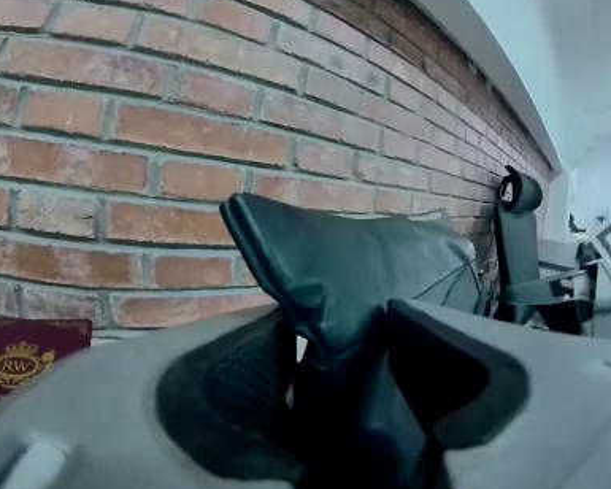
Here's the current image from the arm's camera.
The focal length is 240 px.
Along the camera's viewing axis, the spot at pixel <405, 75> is 0.399 m out.
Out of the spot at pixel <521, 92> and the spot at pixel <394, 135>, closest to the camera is the spot at pixel <394, 135>.
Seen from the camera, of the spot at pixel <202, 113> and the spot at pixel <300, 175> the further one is the spot at pixel <300, 175>.
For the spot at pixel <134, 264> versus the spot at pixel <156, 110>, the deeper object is the spot at pixel <134, 264>.
